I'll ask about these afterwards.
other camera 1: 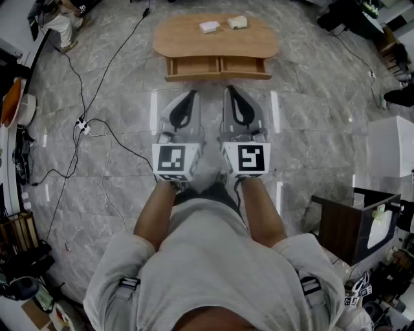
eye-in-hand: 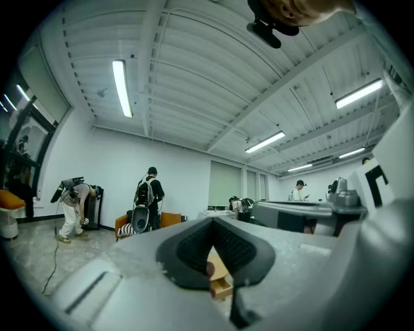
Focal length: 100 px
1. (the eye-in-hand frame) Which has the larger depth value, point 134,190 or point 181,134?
Point 181,134
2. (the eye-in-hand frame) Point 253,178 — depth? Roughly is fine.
14 ft
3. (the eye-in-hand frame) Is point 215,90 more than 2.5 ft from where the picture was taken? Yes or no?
Yes
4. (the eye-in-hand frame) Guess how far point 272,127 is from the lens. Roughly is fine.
6 ft
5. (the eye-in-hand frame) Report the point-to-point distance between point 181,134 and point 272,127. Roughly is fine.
8 ft
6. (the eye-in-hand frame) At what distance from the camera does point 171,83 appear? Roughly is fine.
4 ft
